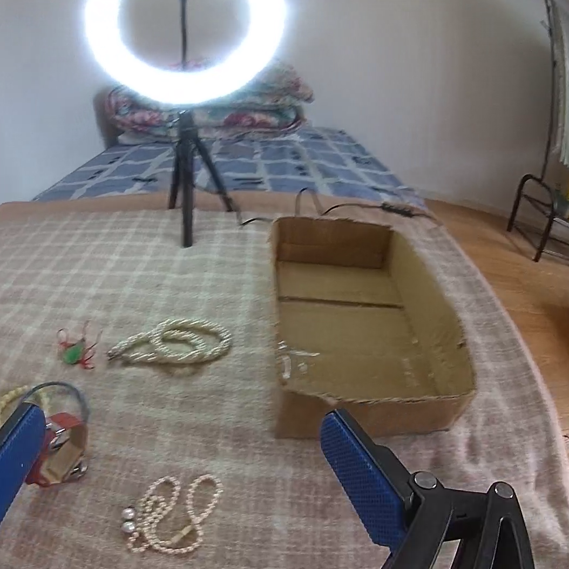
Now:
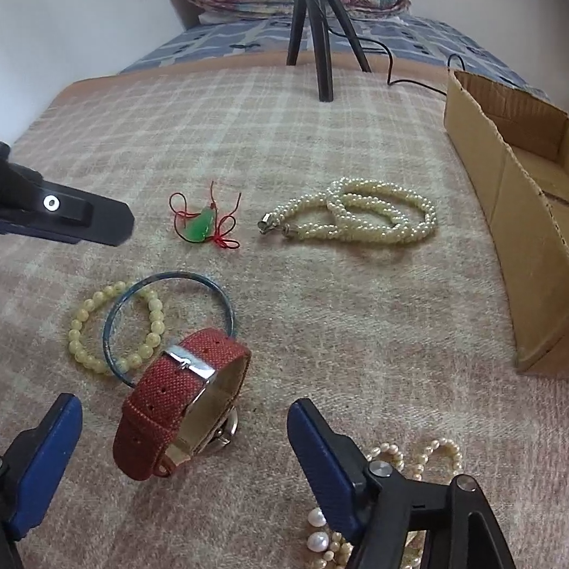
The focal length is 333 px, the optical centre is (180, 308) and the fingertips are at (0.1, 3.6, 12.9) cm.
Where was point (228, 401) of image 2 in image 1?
[79, 453]
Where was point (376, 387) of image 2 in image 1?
[163, 447]
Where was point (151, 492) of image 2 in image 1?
[40, 502]
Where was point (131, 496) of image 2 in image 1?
[29, 504]
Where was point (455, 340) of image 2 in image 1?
[221, 420]
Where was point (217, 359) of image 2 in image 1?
[66, 425]
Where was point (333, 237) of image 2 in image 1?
[151, 361]
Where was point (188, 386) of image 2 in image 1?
[50, 435]
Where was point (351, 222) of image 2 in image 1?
[161, 352]
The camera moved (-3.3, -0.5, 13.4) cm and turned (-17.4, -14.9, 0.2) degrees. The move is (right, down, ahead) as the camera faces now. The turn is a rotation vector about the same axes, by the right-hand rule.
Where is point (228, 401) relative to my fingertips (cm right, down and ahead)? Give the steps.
In image 1: (79, 453)
Lens distortion: too large to triangulate
Estimated depth ≈ 13.1 cm
Right of the camera ≈ 2.0 cm
Down from the camera ≈ 3.8 cm
From the fingertips = (right, down, depth) − fingertips = (2.0, 3.8, 13.1) − (0.1, 3.6, 12.9) = (1.9, 0.2, 0.2) cm
Between the fingers? yes
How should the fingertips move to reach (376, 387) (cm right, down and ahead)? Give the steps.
In image 1: (163, 447)
Lens distortion: too large to triangulate
Estimated depth ≈ 12.6 cm
Right of the camera ≈ 8.7 cm
Down from the camera ≈ 3.5 cm
From the fingertips = (right, down, depth) − fingertips = (8.7, 3.5, 12.6) − (0.1, 3.6, 12.9) = (8.6, -0.1, -0.3) cm
Between the fingers? no
